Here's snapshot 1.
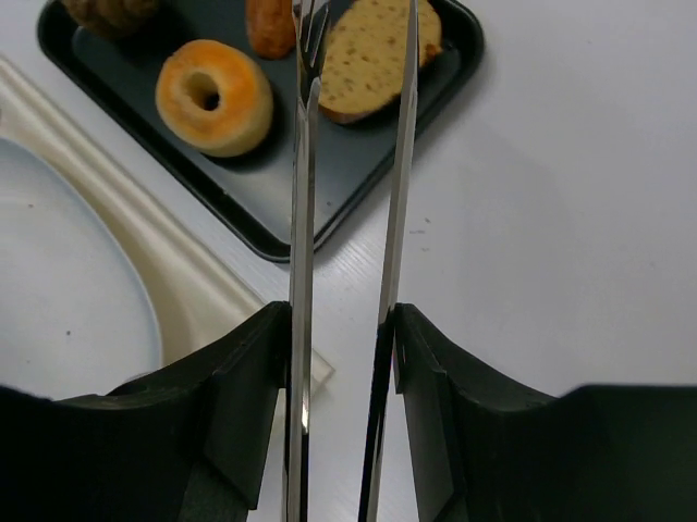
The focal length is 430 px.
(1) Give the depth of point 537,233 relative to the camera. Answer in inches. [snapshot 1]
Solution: 12.0
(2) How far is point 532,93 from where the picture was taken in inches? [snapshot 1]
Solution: 12.6
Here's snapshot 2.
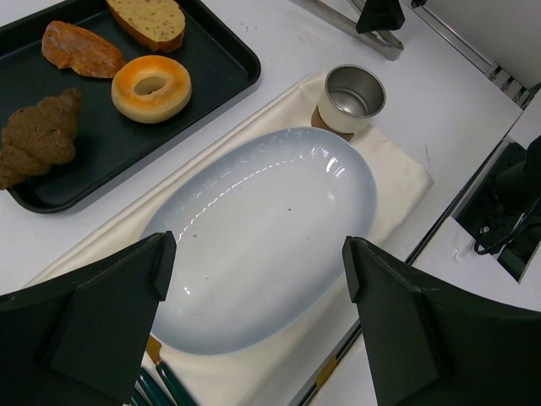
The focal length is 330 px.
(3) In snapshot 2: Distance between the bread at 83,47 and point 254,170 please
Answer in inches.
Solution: 10.2
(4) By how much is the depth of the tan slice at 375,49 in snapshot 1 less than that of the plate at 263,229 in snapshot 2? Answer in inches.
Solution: 3.0
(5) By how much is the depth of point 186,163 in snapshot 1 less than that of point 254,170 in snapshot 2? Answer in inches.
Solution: 2.4
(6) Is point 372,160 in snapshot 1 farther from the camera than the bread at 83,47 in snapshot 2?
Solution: no
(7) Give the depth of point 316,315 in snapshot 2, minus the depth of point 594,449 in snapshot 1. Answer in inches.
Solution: 13.6
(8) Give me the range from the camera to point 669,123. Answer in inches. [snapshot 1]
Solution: 11.8
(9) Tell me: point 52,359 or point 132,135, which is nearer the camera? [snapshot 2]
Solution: point 52,359
